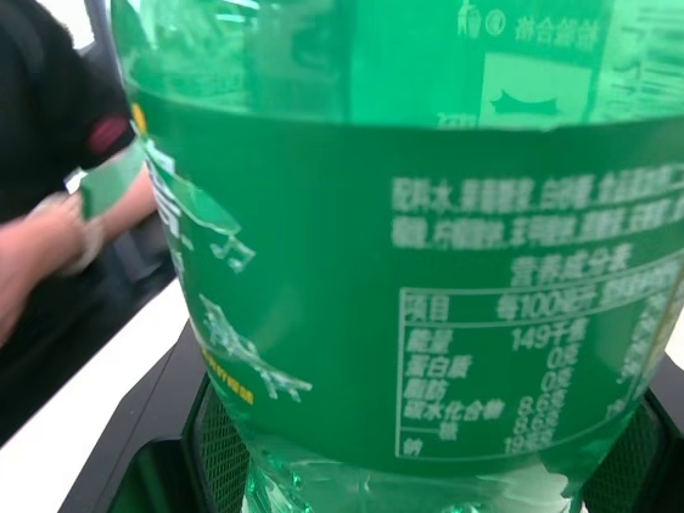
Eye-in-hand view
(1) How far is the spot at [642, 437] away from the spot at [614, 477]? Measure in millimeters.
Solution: ~7 mm
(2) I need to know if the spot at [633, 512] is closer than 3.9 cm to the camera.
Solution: No
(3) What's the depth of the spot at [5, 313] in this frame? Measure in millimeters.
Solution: The camera is 432 mm from the spot at [5, 313].
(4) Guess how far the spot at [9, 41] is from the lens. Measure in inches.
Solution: Roughly 21.6 in.
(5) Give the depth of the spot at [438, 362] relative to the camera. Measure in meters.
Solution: Roughly 0.061 m.
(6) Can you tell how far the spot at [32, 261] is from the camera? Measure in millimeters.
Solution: It's roughly 460 mm from the lens.
